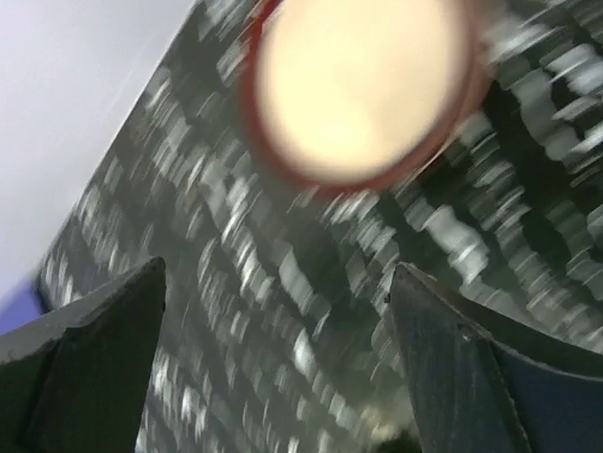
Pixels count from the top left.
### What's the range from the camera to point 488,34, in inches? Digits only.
12.4

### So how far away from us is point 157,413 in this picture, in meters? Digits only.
0.577

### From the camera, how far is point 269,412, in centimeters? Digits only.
46.5

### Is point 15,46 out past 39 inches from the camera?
No.

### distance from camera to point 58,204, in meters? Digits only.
0.638

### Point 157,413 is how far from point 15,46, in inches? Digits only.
17.3

